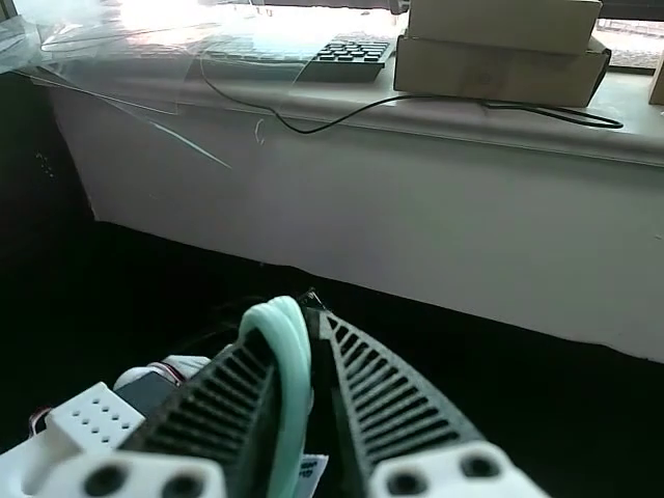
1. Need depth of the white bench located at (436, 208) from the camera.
50.0 cm.
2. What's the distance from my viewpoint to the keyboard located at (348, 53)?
The keyboard located at (348, 53) sits about 48.9 cm away.
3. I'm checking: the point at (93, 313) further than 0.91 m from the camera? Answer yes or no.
No.
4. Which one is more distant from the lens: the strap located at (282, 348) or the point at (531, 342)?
The point at (531, 342), I'd say.
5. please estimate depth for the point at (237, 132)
I'd say 55.6 cm.
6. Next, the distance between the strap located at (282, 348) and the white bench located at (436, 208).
Around 41.2 cm, point to point.
